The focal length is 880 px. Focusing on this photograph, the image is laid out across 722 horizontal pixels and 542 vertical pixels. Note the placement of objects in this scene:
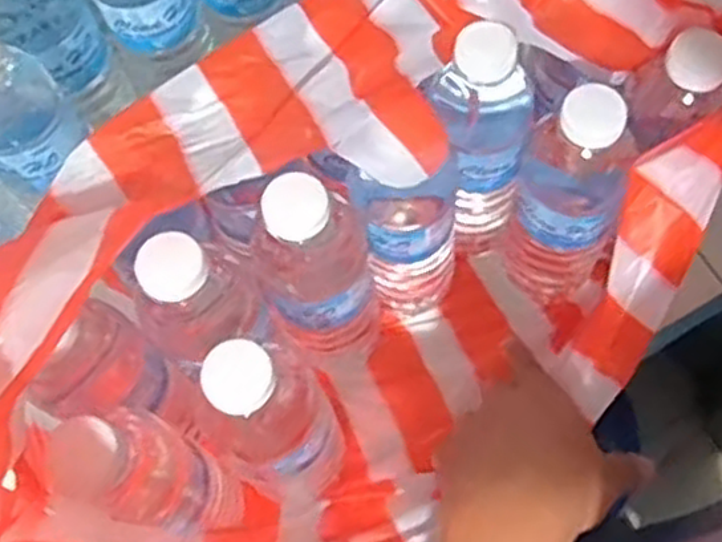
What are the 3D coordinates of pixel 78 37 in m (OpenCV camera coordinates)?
(-0.172, -0.143, 0.543)

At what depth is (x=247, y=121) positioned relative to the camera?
1.378ft

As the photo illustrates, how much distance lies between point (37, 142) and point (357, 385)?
24.7 centimetres

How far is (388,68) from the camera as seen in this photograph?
1.385 feet

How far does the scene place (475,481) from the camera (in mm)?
363

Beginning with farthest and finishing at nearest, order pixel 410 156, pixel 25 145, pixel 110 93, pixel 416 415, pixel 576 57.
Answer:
pixel 110 93
pixel 416 415
pixel 25 145
pixel 576 57
pixel 410 156

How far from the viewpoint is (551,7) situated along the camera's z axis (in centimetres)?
43.0

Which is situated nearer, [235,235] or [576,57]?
[576,57]

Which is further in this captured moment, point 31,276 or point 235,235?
point 235,235

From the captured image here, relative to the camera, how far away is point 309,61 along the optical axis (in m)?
0.43

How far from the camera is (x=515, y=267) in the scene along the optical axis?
1.972ft

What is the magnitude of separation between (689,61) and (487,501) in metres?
0.24

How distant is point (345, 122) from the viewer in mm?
414

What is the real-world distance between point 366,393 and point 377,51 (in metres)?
0.25

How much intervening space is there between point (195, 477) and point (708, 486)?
3.727ft

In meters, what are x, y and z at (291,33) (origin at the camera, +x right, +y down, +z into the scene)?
(-0.035, -0.119, 0.439)

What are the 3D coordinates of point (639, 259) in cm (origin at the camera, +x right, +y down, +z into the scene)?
(13.9, -0.6, 43.2)

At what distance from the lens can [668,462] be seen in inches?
53.97

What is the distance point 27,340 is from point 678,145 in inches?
12.23

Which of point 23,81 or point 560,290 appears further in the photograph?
point 560,290

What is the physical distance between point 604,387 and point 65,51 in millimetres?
376

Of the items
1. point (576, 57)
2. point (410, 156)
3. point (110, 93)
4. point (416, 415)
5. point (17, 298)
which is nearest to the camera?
point (17, 298)

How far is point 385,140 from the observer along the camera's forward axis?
0.41 m
